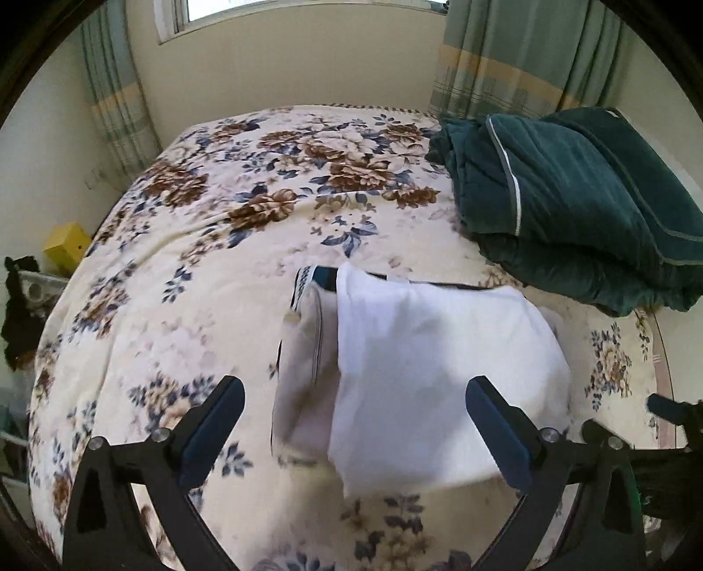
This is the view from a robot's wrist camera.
From where this photo was taken, how far away is the floral bed located at [220, 272]?
44.2 centimetres
Nearer to camera: point [164, 292], or point [230, 495]?
point [230, 495]
Can you tell how far point [144, 370] is from the camera?
33.9 centimetres
Using depth, how far is point [230, 495] from the floral bed located at [220, 272]?
37.0 centimetres
